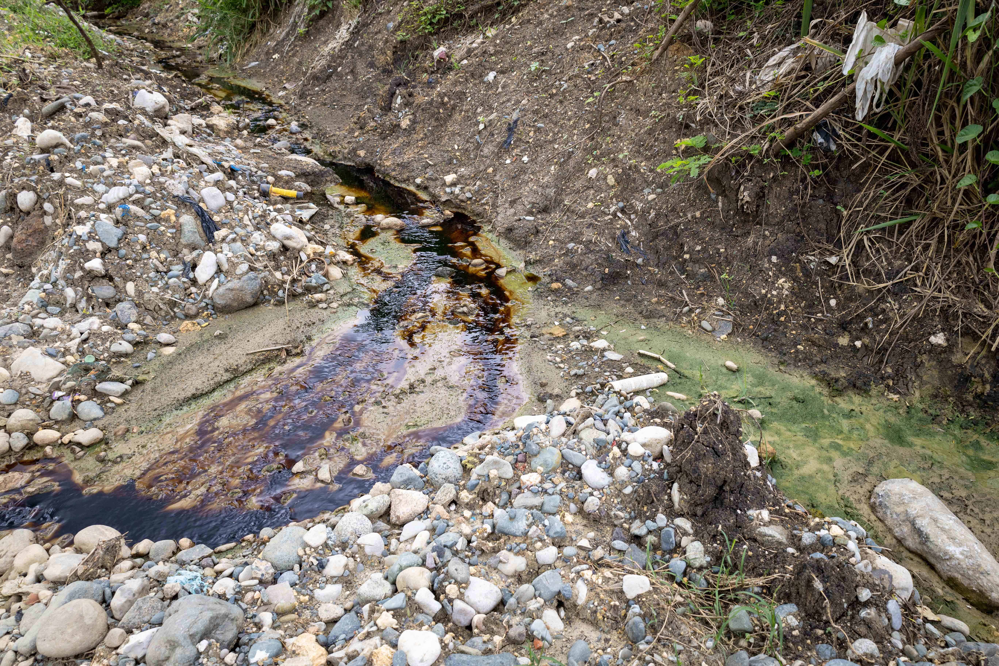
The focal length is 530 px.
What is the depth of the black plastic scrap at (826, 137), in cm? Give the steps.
Edge pixels: (814, 127), (836, 149)
Actual size ~ 19.8 cm
Size in the image = sqrt((836 - 814)**2 + (149 - 127)**2) = 31 px
Distance = focal length * actual size / size in the image = 530 * 19.8 / 31 = 338.5 cm
